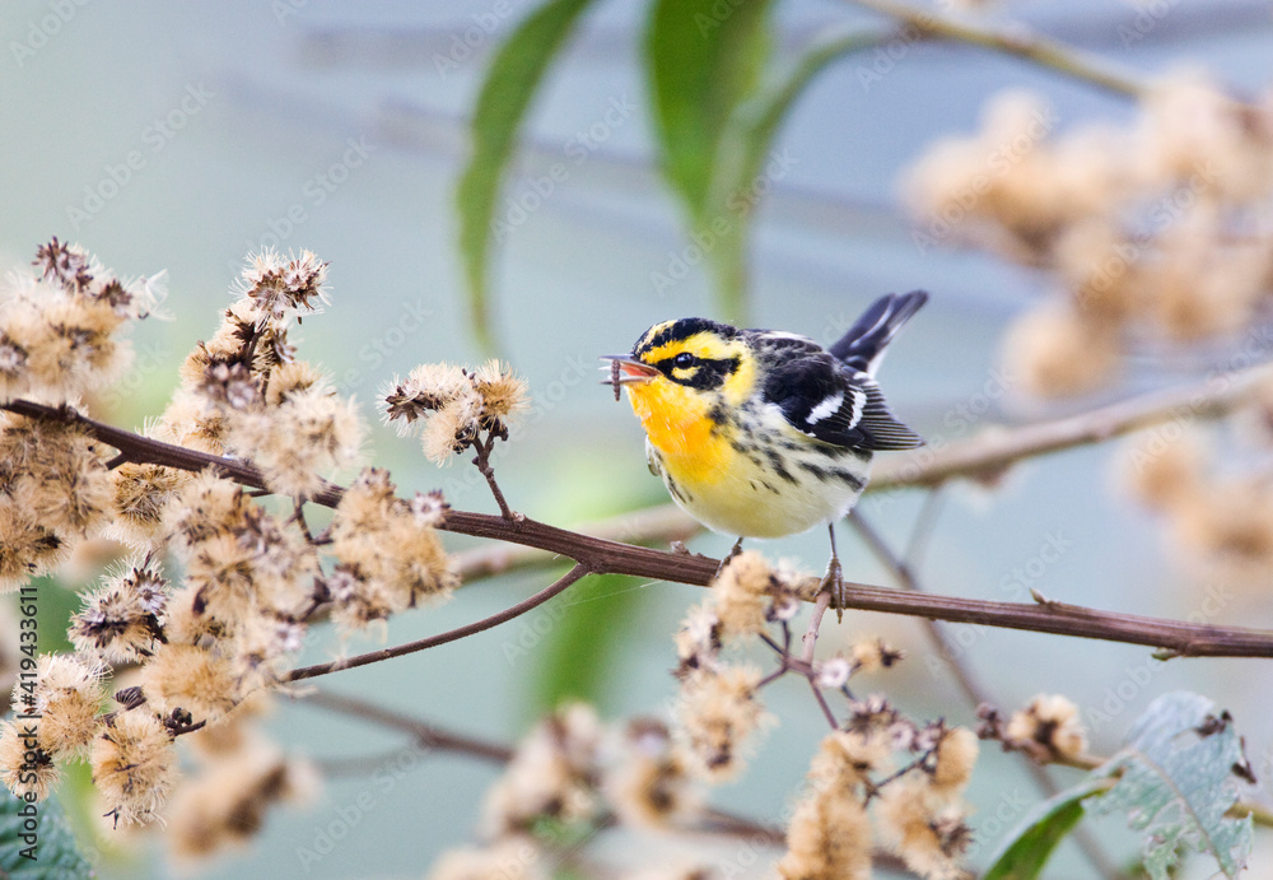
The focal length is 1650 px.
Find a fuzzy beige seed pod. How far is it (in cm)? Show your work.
Position in the image: (134, 767)
Opposite edges: (133, 824), (135, 709)
Size in pixels = sqrt((135 - 133)^2 + (824 - 709)^2) = 115 px
Real size: about 3.2 cm
Distance from the camera = focal length * real size / size in pixels = 1650 * 3.2 / 115 = 45.9 cm
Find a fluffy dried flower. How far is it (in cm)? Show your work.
Position in the image: (382, 554)
Opposite edges: (367, 469), (393, 613)
Size in pixels = sqrt((393 - 367)^2 + (613 - 469)^2) = 146 px
Real size: about 3.9 cm
Distance from the camera = focal length * real size / size in pixels = 1650 * 3.9 / 146 = 44.1 cm
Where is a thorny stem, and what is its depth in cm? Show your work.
Position in the image: (447, 634)
Opposite edges: (289, 680), (590, 571)
Size in pixels = sqrt((590 - 289)^2 + (680 - 571)^2) = 320 px
Real size: about 8.7 cm
Distance from the camera = focal length * real size / size in pixels = 1650 * 8.7 / 320 = 44.9 cm
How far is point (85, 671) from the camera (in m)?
0.462
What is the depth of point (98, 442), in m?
0.455
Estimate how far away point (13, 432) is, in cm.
45.0
